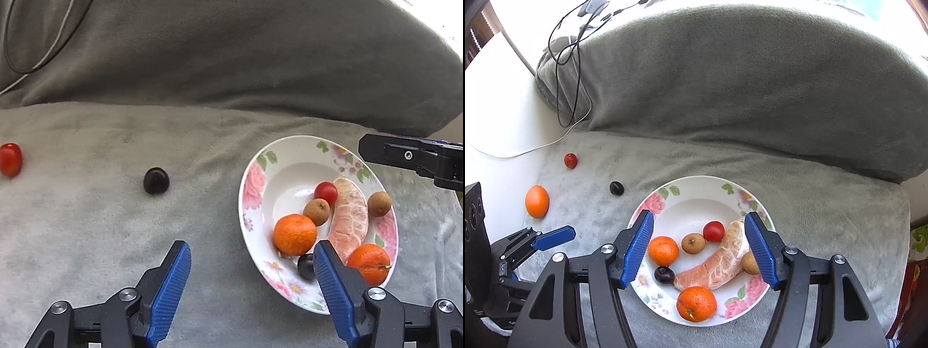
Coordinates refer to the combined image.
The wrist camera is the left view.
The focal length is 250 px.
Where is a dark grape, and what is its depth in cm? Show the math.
Location: (156, 180)
Edges: (156, 166), (156, 195)
Apparent size = 195 - 166 = 29 px
Actual size ~ 2.5 cm
Distance = focal length * actual size / apparent size = 250 * 2.5 / 29 = 21.6 cm
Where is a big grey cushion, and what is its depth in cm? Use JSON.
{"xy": [216, 32], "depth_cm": 21.9}
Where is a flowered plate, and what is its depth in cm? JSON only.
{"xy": [256, 169], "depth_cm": 22.3}
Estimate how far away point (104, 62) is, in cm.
21.0
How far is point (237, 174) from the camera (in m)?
0.246
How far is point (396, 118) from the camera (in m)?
0.362
